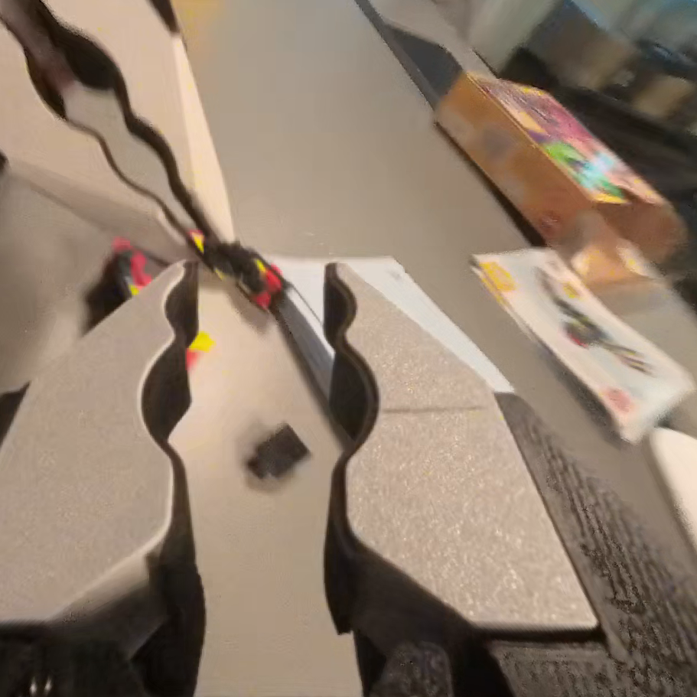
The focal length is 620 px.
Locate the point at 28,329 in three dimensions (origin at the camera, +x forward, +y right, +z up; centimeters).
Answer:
(20.4, -11.5, 0.7)

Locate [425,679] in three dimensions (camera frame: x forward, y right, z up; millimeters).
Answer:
(61, 6, -31)

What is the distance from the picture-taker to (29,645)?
5.9cm

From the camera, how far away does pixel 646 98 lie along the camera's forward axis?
4.038 meters

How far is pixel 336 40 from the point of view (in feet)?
1.768

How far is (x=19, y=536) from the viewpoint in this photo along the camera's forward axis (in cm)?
6.9

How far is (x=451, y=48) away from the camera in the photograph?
2.325ft

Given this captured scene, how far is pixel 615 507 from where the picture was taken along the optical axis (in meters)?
0.082

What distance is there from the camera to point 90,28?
157mm

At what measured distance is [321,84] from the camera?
1.527 ft

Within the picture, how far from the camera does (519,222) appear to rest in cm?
49.8
